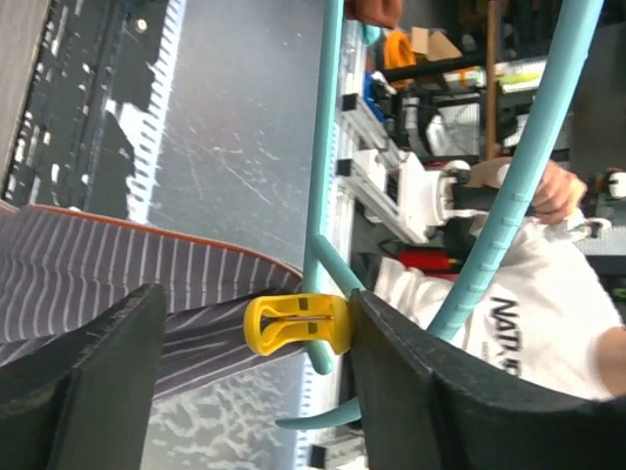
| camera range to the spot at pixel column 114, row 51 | 40.1 cm |
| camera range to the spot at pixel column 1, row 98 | 31.3 cm |
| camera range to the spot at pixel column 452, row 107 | 423.7 cm |
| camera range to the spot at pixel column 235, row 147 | 55.5 cm |
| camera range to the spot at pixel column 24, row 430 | 5.7 cm |
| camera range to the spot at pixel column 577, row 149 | 361.8 cm |
